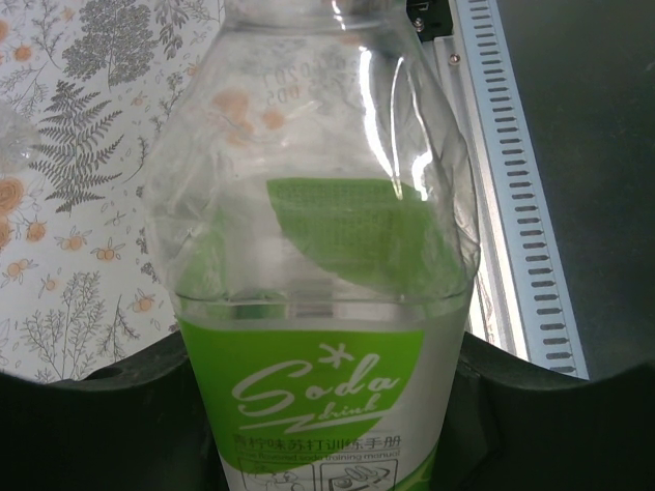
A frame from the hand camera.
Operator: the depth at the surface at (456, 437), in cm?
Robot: 7.8 cm
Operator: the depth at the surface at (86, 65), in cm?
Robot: 43.3 cm
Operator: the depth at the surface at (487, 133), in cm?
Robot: 37.1 cm
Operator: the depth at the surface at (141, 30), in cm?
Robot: 44.2 cm
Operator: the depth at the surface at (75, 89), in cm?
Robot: 42.5 cm
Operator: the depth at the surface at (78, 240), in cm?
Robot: 37.1 cm
